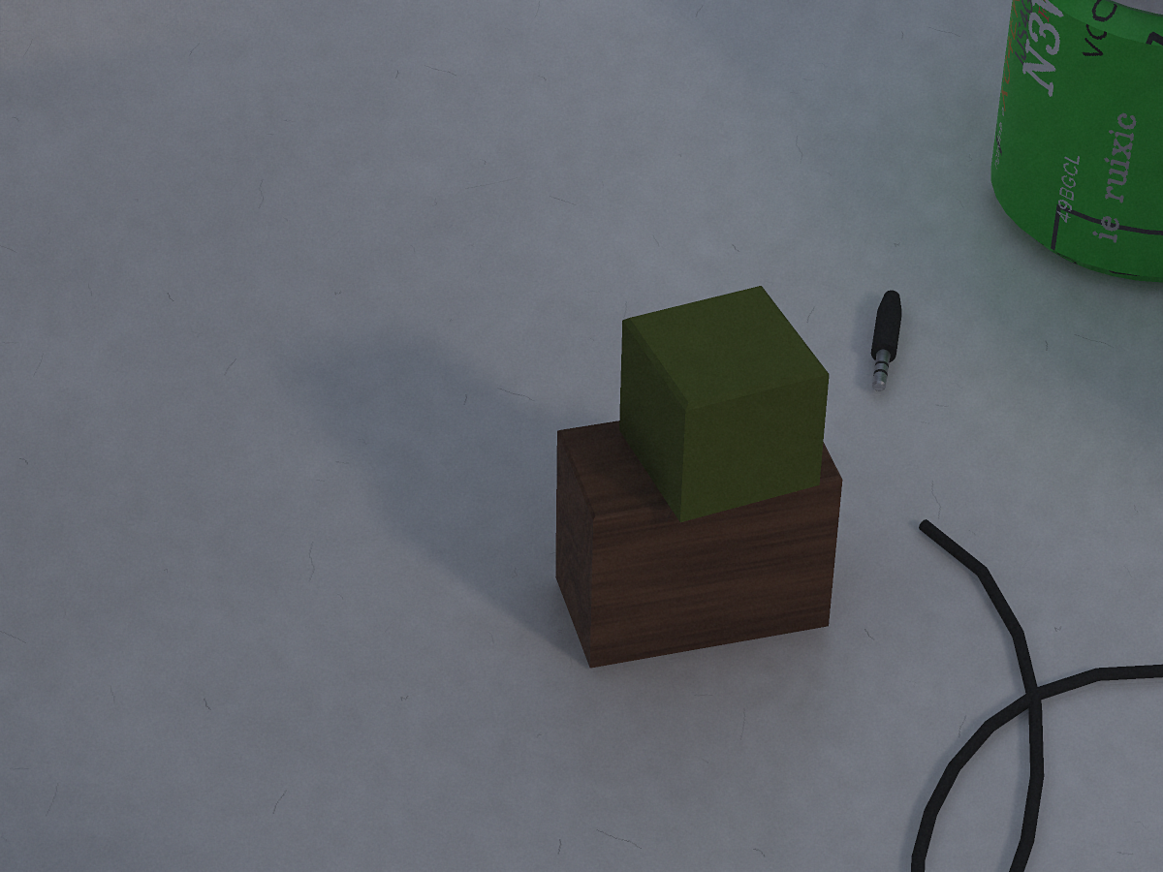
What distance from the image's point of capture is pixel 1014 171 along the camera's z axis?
0.77 m

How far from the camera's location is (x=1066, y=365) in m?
0.74

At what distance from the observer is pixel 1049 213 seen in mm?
767

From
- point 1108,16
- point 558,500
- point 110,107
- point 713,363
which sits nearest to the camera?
point 713,363

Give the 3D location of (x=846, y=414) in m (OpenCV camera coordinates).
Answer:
(0.067, -0.005, 0.727)

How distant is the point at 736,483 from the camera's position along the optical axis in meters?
0.62

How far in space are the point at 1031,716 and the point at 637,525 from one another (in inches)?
3.89

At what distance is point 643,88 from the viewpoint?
840mm

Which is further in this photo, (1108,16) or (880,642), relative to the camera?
(1108,16)

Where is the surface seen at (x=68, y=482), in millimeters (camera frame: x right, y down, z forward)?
(-125, 11, 703)

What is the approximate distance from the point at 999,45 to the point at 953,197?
0.08 metres

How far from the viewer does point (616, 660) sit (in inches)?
25.79

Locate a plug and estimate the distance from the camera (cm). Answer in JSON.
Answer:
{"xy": [886, 337], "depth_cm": 74.0}

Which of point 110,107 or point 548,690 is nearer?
point 548,690

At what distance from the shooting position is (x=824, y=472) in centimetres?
63.8

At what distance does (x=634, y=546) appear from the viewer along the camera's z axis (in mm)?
634

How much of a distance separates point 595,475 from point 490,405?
96mm

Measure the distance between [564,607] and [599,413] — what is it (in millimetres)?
72
